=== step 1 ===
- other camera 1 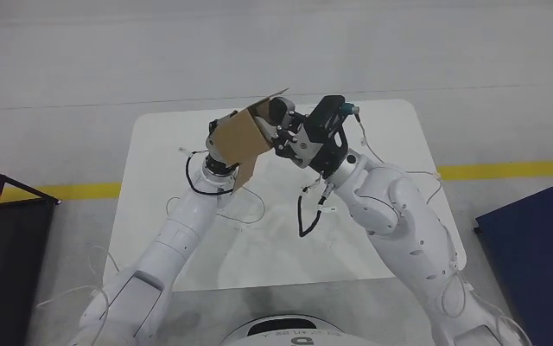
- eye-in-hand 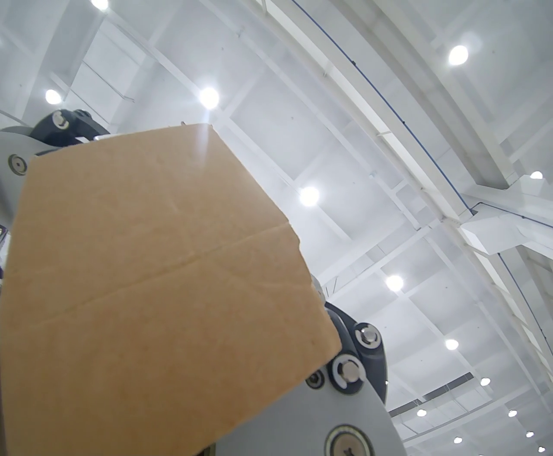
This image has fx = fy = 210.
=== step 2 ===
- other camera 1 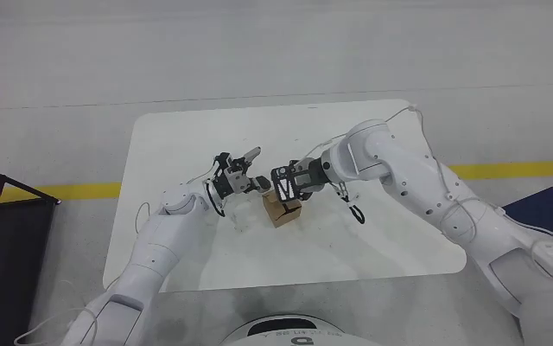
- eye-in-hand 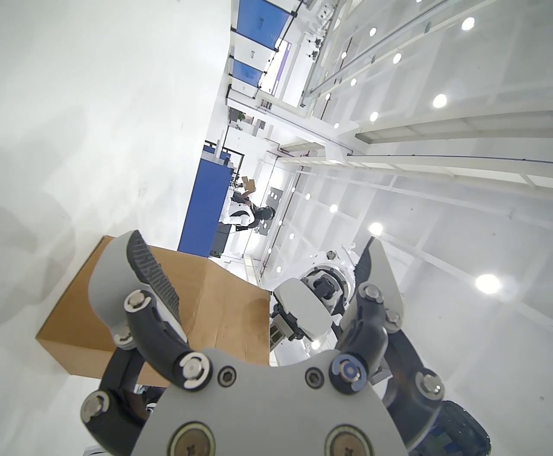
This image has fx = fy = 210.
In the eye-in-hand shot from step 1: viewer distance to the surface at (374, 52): 433 centimetres
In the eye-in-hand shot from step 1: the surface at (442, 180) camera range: 424 centimetres
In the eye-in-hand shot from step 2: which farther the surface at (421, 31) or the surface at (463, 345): the surface at (463, 345)
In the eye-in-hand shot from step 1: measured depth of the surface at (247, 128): 626 centimetres
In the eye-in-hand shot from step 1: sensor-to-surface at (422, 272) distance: 593 centimetres
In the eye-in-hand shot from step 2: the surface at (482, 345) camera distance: 479 centimetres
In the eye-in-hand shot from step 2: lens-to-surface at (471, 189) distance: 548 centimetres
